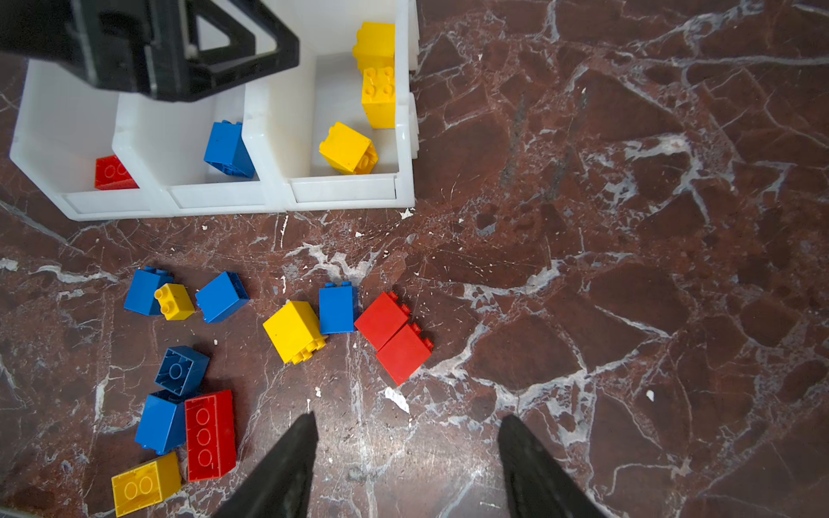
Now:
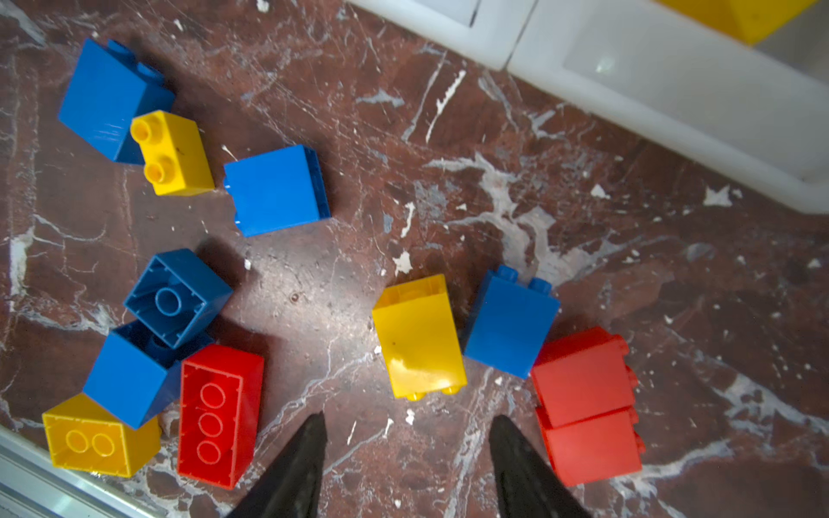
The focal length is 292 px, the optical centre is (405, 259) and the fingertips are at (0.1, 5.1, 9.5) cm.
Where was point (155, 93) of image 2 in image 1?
[164, 279]
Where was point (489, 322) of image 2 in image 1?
[325, 310]
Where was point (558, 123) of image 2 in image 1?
[330, 216]
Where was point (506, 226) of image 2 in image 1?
[326, 266]
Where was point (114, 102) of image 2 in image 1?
[147, 289]
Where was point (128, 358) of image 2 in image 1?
[157, 405]
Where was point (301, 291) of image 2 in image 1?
[244, 344]
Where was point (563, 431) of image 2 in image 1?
[383, 351]
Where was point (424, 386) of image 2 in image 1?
[296, 350]
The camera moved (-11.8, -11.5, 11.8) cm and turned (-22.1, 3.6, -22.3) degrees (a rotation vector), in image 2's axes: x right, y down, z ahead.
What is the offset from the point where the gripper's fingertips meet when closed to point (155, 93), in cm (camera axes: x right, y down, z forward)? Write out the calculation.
Same point in image 1: (164, 279)
Lens distortion: small, but non-square pixels can throw off triangulation
Estimated depth: about 13.3 cm
Right of the camera: about -11.4 cm
Down from the camera: about -7.1 cm
From the fingertips = (right, down, depth) - fingertips = (-11.4, -7.1, 13.3) - (0.1, 5.1, 9.5) = (-11.5, -12.2, 3.8) cm
Would the fingertips close on that exact spot? no
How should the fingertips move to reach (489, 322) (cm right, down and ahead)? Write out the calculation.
Same point in image 1: (325, 310)
Lens distortion: small
Corrected for the turn = (325, 310) rotated by (22.1, -3.6, 22.3) degrees = (311, 158)
Disparity in x = 311 - 489 = -178 px
Pixels from centre = 311 - 405 = -94 px
Depth = (focal length * move right - pixels from centre * move ahead) / disparity = (292 * (-11.8) - (-94) * 11.8) / (-178) = (-3445.6 - (-1109.2)) / (-178) = -2336.4 / (-178) = 13.1 cm
Right of the camera: about 3.8 cm
Down from the camera: about 2.6 cm
From the fingertips = (right, down, depth) - fingertips = (3.8, 2.6, 13.1) - (0.1, 5.1, 9.5) = (3.7, -2.5, 3.6) cm
Would the fingertips close on that exact spot? no
